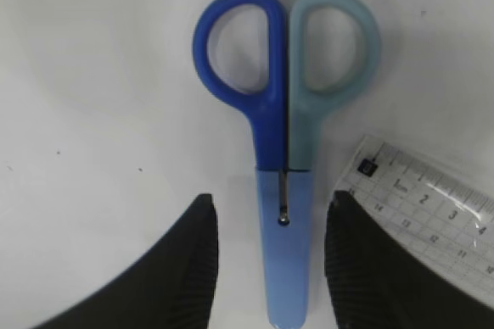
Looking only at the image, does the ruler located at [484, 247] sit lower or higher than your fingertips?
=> lower
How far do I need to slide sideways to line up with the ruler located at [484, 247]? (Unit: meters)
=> 0.070 meters to the right
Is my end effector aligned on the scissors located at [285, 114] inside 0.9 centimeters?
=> no
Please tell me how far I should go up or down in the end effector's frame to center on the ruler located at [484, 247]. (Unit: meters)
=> 0.023 meters down
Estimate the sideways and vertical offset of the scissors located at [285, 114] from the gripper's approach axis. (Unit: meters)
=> 0.005 meters to the right, 0.021 meters up
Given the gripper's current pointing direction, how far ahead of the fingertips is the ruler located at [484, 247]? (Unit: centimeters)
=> about 0.6 centimeters
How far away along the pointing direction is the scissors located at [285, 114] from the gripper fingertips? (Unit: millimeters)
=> about 17 millimeters
